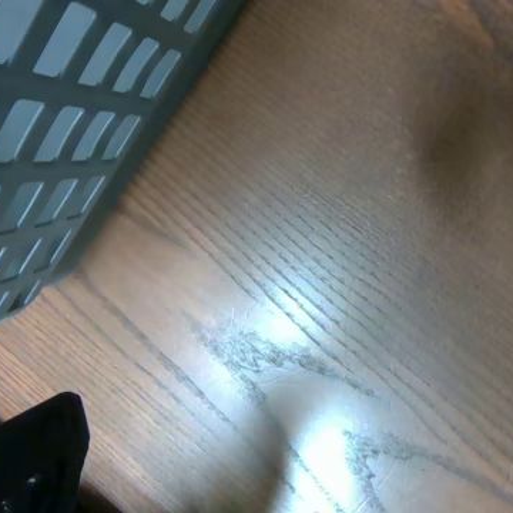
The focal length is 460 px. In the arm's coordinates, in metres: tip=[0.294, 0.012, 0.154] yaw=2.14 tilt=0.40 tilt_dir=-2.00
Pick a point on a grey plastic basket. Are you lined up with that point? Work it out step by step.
Grey plastic basket: at (12, 94)
Going straight down, the gripper lands at: (369, 282)
Error right in the image ≈ -0.102 m
Error up in the image ≈ 0.077 m
Image right, in the arm's axes = (cos(yaw), sin(yaw)) = (cos(2.14), sin(2.14)) = (-0.539, 0.842)
Image up, in the arm's axes = (-sin(yaw), cos(yaw)) = (-0.842, -0.539)
Move = error right · image right + error up · image up = -0.102 · (-0.539, 0.842) + 0.077 · (-0.842, -0.539) = (-0.010, -0.127) m
Goal = tip + move = (0.294, 0.012) + (-0.010, -0.127) = (0.284, -0.115) m
Length of the move = √((-0.010)² + (-0.127)²) = 0.127 m
Lined up (within 0.02 m)? 0.127 ≥ 0.02, so no
